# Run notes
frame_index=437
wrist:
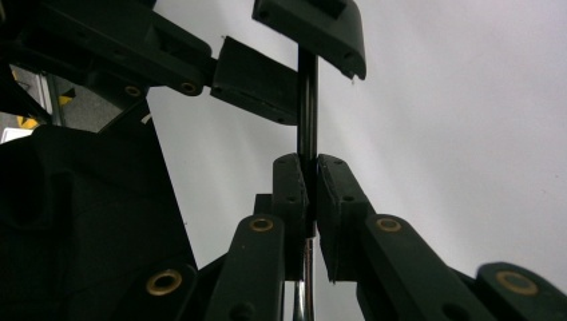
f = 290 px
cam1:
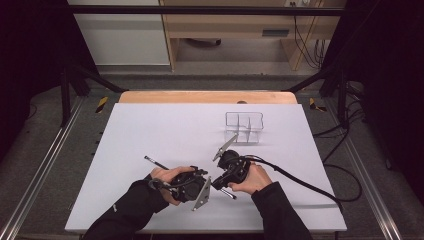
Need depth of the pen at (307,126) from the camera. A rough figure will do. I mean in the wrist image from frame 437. 88 millimeters
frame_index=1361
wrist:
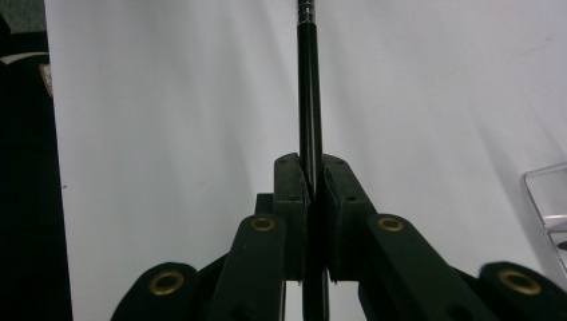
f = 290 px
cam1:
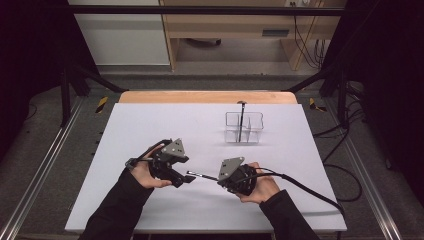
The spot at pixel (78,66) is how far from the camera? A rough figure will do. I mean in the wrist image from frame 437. 93 millimeters
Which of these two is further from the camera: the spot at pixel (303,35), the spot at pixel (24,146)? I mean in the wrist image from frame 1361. the spot at pixel (24,146)
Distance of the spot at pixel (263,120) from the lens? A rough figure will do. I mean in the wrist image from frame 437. 196 millimeters
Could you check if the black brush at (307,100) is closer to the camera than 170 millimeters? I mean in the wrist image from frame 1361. yes
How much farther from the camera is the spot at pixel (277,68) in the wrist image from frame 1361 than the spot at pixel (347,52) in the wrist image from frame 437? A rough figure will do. 123 millimeters
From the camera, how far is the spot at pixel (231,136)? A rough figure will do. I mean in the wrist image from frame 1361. 185 millimeters
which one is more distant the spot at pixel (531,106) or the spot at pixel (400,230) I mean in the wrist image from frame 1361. the spot at pixel (531,106)
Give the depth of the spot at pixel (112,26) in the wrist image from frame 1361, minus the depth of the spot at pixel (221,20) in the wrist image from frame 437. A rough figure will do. -29 millimeters
